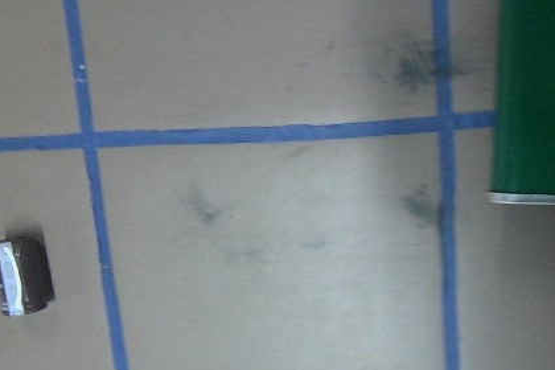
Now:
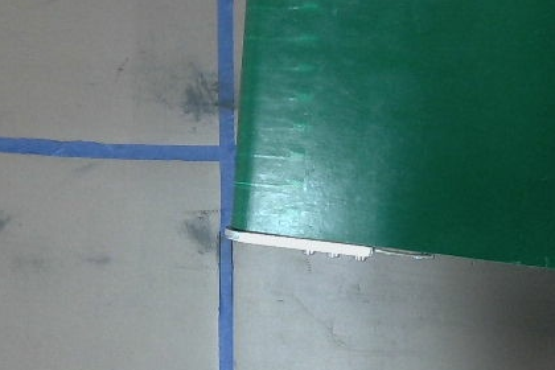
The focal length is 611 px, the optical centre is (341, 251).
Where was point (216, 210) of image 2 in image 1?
[436, 182]
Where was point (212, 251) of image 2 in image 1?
[433, 225]
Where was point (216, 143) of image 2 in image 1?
[433, 113]
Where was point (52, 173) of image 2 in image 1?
[262, 161]
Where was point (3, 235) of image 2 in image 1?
[214, 229]
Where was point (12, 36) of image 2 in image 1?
[216, 24]
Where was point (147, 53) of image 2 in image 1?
[359, 27]
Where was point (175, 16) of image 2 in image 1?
out of view
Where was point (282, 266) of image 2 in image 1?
[508, 232]
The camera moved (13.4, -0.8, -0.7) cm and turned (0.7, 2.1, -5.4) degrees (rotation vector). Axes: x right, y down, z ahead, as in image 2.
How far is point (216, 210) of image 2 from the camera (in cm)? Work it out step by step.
Match in image 1: (436, 182)
Lens distortion: small
With the camera's turn undone = (436, 182) rotated by (-0.7, -2.1, 5.4) degrees = (419, 198)
Shift in x = 419 - 216 = 203 px
Pixels from centre = 419 - 341 = 78 px
Depth = (focal length * move right - pixels from centre * move ahead) / shift = (611 * 13.4 - 78 * (-0.7)) / 203 = (8187.4 - (-54.6)) / 203 = 8242 / 203 = 40.6 cm
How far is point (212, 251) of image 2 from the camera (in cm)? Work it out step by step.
Match in image 1: (433, 225)
Lens distortion: small
With the camera's turn undone = (433, 225) rotated by (-0.7, -2.1, 5.4) degrees = (412, 240)
Shift in x = 412 - 212 = 200 px
Pixels from centre = 412 - 341 = 71 px
Depth = (focal length * move right - pixels from centre * move ahead) / shift = (611 * 13.4 - 71 * (-0.7)) / 200 = (8187.4 - (-49.7)) / 200 = 8237.1 / 200 = 41.2 cm
